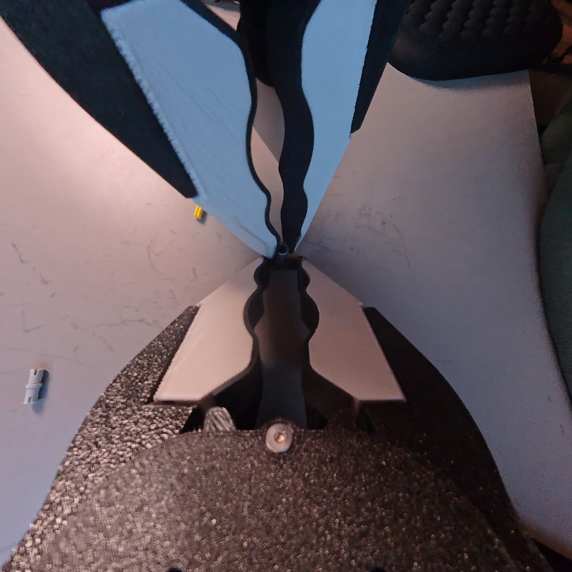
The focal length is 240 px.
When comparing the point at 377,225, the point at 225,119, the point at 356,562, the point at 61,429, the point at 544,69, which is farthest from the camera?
the point at 544,69

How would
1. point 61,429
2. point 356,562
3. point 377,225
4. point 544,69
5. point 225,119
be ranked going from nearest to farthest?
point 356,562 < point 225,119 < point 61,429 < point 377,225 < point 544,69

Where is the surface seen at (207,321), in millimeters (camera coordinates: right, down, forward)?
(-29, 13, 89)

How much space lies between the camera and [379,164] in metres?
0.183

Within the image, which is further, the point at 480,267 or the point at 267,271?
the point at 480,267

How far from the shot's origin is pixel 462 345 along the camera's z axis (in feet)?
0.514

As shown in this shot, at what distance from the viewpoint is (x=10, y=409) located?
120 mm

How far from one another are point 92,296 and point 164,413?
0.371ft

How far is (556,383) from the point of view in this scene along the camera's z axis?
158 mm

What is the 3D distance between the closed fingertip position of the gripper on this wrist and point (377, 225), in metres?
0.073

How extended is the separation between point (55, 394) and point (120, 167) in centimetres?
13.8

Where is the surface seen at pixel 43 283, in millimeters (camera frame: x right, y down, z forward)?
(-136, -2, 135)

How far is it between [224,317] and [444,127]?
9.29 inches

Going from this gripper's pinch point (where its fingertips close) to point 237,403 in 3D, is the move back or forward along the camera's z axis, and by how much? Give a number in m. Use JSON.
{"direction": "back", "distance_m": 0.082}

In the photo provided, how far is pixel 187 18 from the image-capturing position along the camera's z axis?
0.047 metres

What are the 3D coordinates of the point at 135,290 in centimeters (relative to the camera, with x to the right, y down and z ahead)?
(-8.8, 0.3, 14.0)

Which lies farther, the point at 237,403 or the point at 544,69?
the point at 544,69

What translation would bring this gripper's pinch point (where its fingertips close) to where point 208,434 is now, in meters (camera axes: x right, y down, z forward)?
(-0.017, 0.047, -0.100)

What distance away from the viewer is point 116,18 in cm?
4.3

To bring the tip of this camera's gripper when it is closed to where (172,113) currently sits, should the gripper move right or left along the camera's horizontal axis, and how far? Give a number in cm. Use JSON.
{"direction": "left", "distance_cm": 2.7}

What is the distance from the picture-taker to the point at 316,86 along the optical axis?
0.069 metres

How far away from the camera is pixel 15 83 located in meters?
0.160

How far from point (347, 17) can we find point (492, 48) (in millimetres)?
250

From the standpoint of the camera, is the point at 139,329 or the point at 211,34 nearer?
the point at 211,34

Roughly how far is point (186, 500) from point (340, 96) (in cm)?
10.9

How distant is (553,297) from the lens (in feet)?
0.533

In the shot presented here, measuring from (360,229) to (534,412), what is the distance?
159 mm
